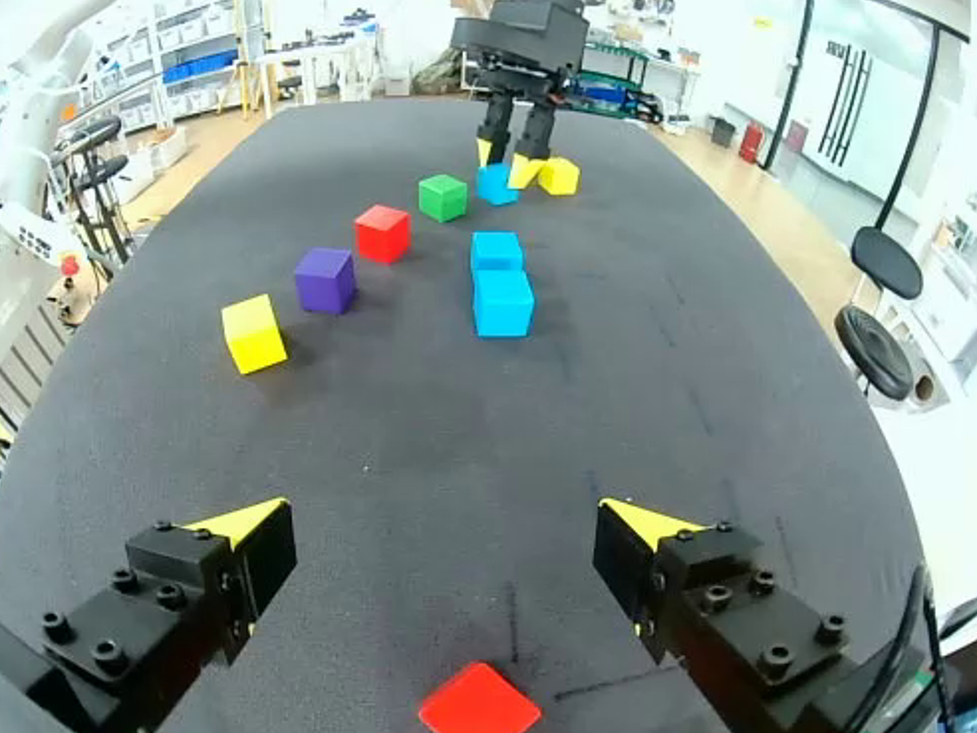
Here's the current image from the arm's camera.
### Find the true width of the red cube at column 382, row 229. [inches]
1.6 in

